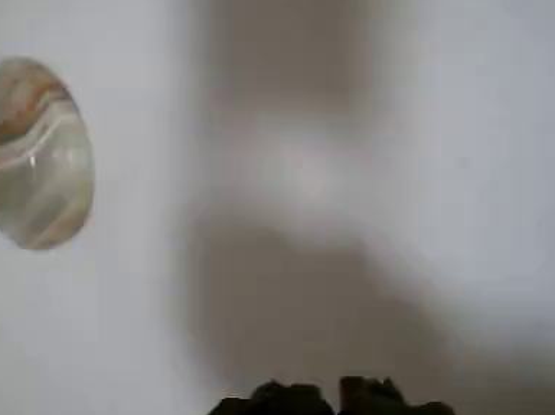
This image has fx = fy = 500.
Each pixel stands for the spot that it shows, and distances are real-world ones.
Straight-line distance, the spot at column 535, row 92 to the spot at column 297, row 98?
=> 5.4 cm
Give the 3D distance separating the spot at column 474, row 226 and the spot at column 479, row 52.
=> 4.0 cm
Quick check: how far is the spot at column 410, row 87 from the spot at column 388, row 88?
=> 0.5 cm
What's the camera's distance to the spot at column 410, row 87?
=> 12.2 cm
